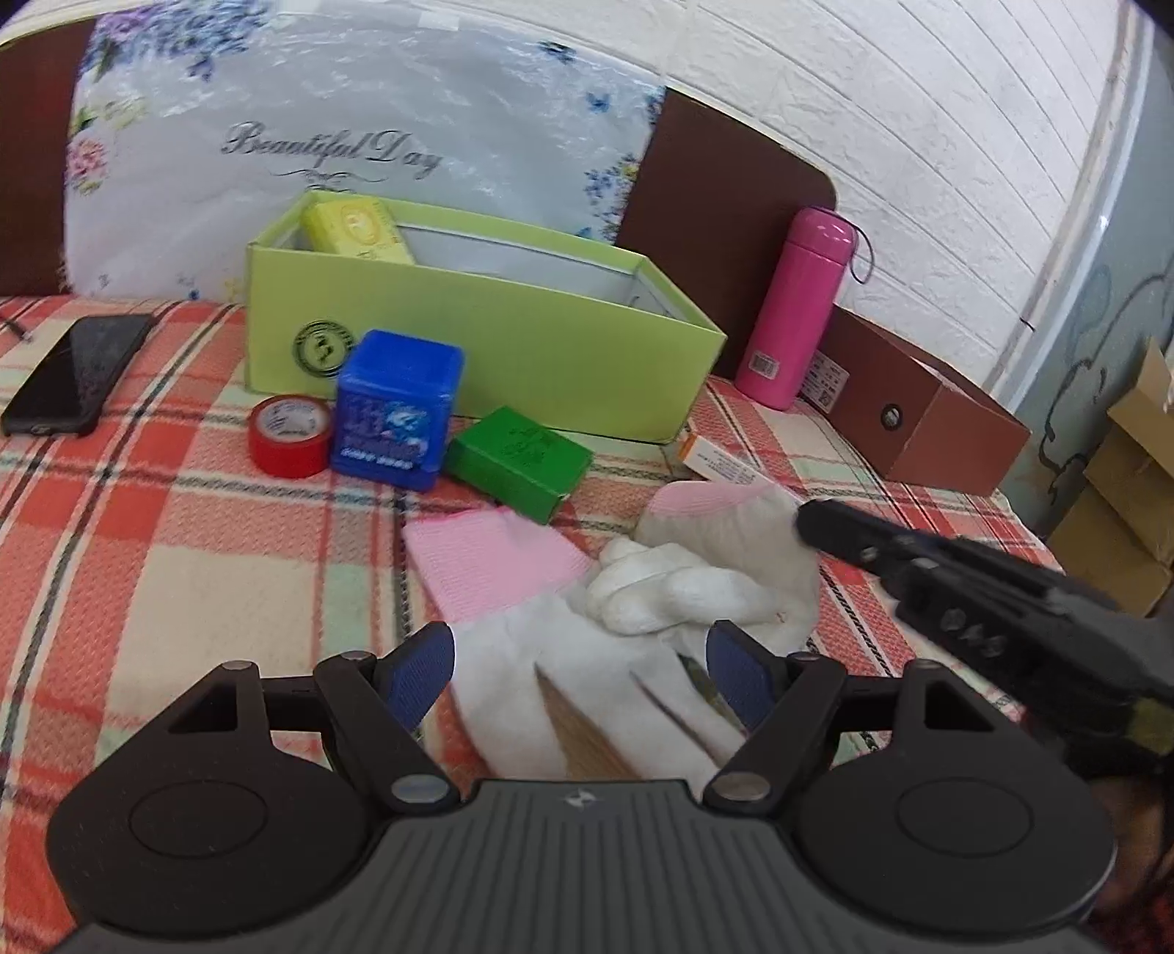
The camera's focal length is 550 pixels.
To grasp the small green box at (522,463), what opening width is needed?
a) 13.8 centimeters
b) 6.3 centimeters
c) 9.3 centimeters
b
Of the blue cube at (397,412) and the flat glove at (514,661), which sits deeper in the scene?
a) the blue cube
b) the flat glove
a
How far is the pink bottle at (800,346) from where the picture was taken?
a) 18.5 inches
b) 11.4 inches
a
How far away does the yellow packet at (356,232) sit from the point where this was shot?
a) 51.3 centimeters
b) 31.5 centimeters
b
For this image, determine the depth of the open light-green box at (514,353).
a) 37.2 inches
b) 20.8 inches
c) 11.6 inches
c
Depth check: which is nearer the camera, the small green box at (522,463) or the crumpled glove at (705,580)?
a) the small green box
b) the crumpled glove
b
